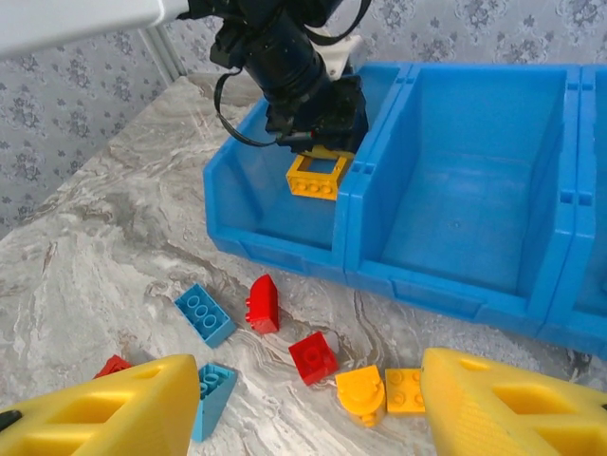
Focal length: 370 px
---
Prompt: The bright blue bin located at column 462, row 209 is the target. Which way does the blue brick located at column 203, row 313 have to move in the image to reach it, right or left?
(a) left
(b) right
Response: (b)

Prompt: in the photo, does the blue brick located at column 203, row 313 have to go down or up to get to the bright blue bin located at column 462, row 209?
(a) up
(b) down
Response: (a)

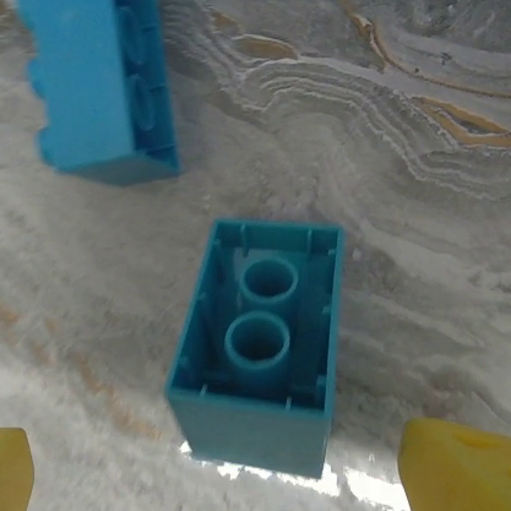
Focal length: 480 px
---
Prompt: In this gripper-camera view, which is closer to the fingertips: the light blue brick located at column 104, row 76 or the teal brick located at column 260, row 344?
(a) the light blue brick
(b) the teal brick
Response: (b)

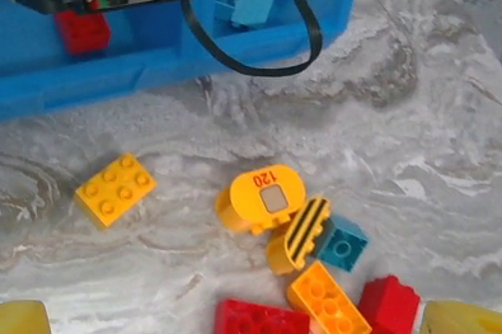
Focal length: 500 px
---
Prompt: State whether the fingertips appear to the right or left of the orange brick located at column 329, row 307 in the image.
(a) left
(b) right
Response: (a)

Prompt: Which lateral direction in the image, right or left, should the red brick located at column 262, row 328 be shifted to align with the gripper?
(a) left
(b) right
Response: (a)

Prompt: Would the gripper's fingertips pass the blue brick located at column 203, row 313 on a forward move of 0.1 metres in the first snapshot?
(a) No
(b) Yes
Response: (a)

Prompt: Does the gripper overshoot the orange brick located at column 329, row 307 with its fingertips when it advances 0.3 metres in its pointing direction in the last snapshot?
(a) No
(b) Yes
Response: (b)

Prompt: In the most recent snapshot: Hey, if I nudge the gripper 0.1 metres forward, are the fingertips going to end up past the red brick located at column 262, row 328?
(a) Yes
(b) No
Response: (b)

